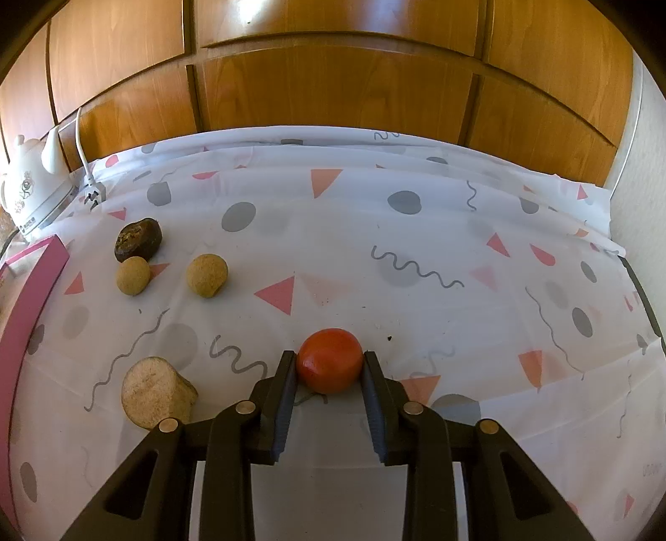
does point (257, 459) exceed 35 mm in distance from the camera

yep

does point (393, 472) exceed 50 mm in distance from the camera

yep

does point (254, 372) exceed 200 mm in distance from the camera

nope

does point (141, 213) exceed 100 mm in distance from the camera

yep

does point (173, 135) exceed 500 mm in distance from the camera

nope

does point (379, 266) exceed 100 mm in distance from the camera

yep

